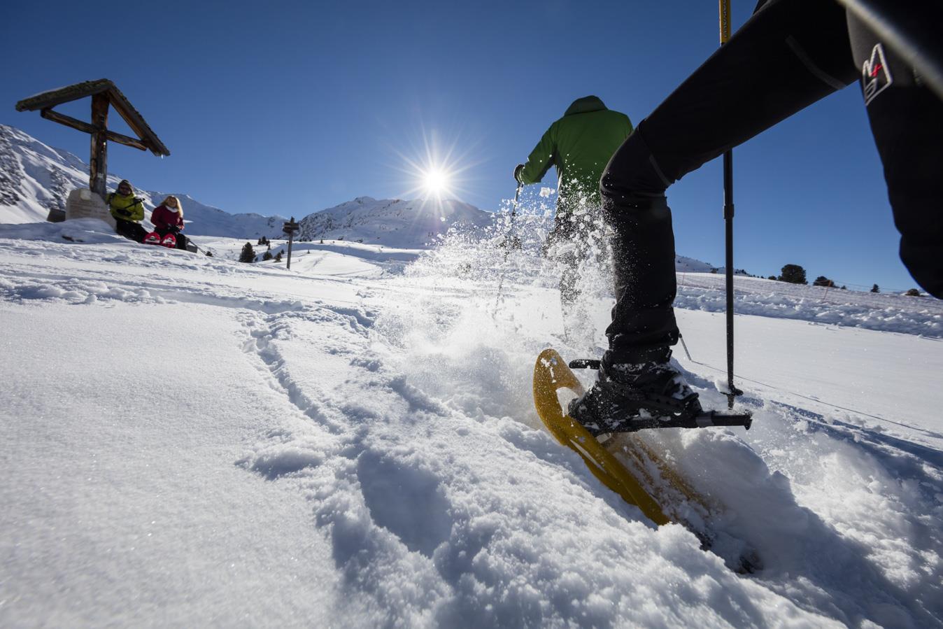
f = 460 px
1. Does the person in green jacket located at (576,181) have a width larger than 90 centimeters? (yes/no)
no
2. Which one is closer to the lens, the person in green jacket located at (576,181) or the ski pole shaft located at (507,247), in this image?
person in green jacket
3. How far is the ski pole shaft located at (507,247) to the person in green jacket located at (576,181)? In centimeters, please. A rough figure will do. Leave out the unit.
78
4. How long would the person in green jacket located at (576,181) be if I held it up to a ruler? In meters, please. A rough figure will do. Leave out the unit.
1.54
